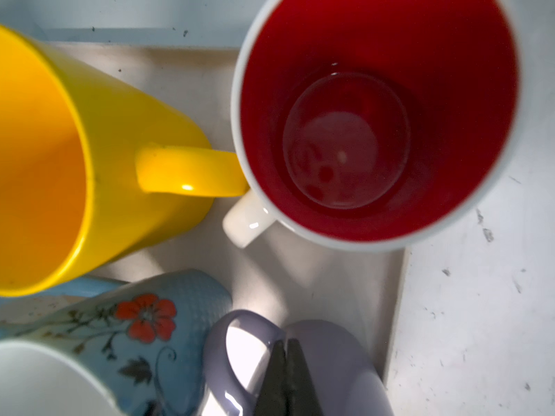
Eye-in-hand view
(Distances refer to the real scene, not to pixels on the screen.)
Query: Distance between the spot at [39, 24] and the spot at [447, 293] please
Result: approx. 13.2 inches
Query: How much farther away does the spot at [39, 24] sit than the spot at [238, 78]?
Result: approx. 4.1 inches
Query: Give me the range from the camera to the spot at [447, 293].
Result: approx. 5.9 inches
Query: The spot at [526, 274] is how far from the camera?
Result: approx. 5.5 inches
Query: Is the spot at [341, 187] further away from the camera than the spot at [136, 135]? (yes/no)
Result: yes
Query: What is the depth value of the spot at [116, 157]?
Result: approx. 3.0 inches
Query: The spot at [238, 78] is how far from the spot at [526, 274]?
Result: approx. 7.7 inches
